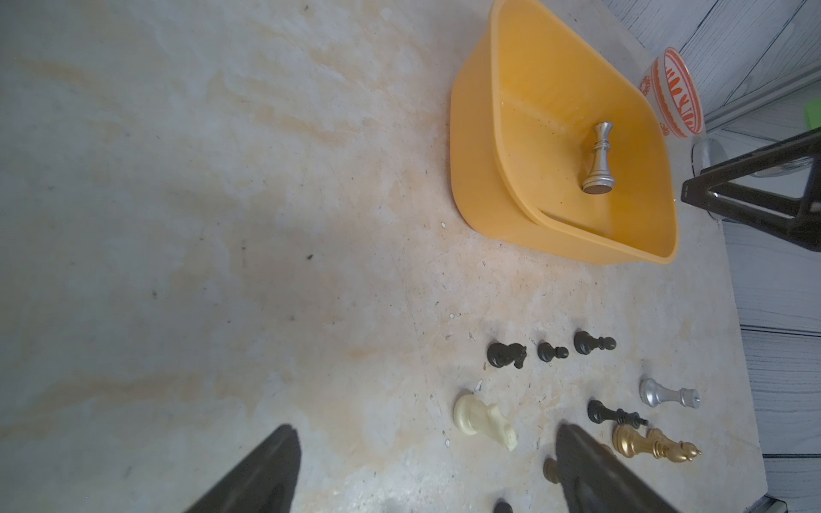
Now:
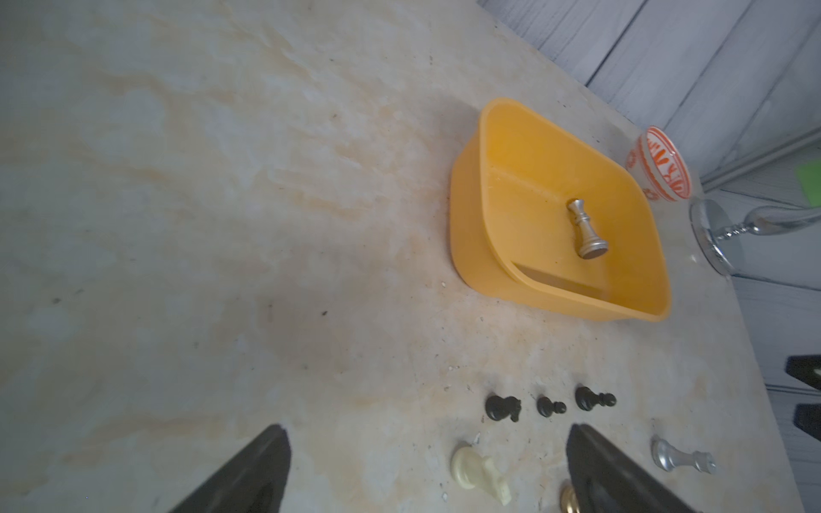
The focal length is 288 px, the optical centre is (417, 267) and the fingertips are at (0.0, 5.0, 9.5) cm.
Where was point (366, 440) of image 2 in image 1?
[365, 392]
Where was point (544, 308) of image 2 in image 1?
[548, 252]
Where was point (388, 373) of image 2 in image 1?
[386, 323]
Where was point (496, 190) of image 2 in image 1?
[507, 113]
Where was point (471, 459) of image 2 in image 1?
[475, 407]
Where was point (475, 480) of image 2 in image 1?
[479, 427]
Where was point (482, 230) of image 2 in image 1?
[494, 158]
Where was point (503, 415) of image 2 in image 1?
[506, 362]
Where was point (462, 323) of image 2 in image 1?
[463, 268]
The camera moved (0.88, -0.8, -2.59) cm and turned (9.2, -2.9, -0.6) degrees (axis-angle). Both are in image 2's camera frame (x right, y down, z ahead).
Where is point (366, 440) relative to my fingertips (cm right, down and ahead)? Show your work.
Match in image 1: (365, 392)
Lens distortion: small, but non-square pixels can throw off triangulation
Estimated depth ≈ 18.1 cm
Right of the camera ≈ -3.2 cm
Down from the camera ≈ 10.1 cm
Offset = (right, down, depth) − fingertips = (-3.2, 10.1, 18.1) − (0.0, 5.0, 9.5) = (-3.2, 5.1, 8.6) cm
Would closing now pinch that exact spot? no
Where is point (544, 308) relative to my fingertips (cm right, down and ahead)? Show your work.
Match in image 1: (548, 252)
Lens distortion: small
Corrected for the turn = (548, 252) rotated by (-9.2, 2.9, 0.6) degrees = (567, 300)
Disparity in x = 567 − 544 = 23 px
Pixels from centre = 567 − 417 = 150 px
Depth = (focal length × move right − pixels from centre × move ahead) ÷ disparity = (288 × 0.88 − 150 × (-2.59)) ÷ 23 = (253.44 − (-388.5)) ÷ 23 = 641.94 ÷ 23 = 27.9 cm
Right of the camera ≈ 12.3 cm
Down from the camera ≈ 3.7 cm
Offset = (right, down, depth) − fingertips = (12.3, 3.7, 27.9) − (0.0, 5.0, 9.5) = (12.3, -1.3, 18.4) cm
Would closing now pinch that exact spot? no
